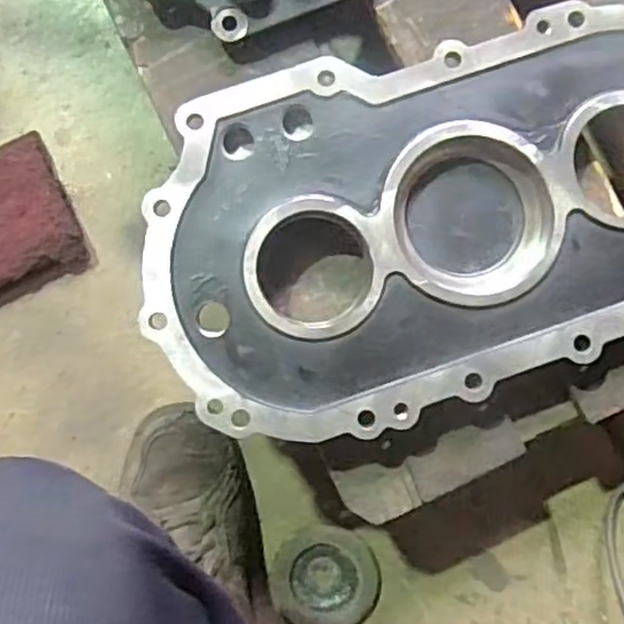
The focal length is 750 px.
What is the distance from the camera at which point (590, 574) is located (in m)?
0.652

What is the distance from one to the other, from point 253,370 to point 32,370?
276 mm

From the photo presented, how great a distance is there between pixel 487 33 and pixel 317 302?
0.219 meters

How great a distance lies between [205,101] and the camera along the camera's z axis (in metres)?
0.460

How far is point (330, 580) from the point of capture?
662 mm

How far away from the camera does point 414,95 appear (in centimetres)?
46.6

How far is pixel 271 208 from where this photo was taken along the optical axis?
1.521ft

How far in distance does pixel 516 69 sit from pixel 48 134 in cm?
40.2

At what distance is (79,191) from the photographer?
0.644 m

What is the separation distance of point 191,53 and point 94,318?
267mm

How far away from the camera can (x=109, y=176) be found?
64.8 cm

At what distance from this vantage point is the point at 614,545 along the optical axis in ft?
2.138

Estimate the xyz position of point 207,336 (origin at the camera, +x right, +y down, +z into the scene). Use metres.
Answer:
(-0.065, 0.014, 0.467)

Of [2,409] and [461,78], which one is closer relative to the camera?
[461,78]

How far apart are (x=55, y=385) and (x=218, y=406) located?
252 millimetres

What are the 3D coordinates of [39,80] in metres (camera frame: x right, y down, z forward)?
(-0.243, -0.206, 0.636)

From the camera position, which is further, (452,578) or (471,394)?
(452,578)

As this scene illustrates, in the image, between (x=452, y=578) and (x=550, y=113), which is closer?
(x=550, y=113)

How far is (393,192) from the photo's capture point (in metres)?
0.466

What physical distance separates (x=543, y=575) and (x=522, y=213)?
335 mm

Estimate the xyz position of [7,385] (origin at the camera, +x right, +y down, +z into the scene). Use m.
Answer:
(-0.264, 0.062, 0.650)
